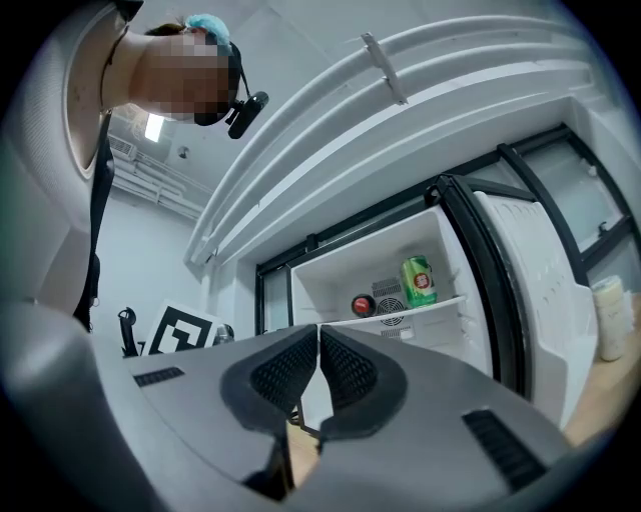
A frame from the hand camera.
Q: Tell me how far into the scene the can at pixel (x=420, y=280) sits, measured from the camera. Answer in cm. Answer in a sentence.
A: It's roughly 27.8cm from the lens.
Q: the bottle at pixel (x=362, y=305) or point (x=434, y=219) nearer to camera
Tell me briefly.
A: Point (x=434, y=219), by the look of it.
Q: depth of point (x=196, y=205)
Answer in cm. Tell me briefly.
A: Close to 199.6cm.
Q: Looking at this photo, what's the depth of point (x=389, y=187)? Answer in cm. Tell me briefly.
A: About 92.0cm.
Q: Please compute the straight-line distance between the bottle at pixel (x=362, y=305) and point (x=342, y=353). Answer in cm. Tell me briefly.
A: 24.4cm or so.
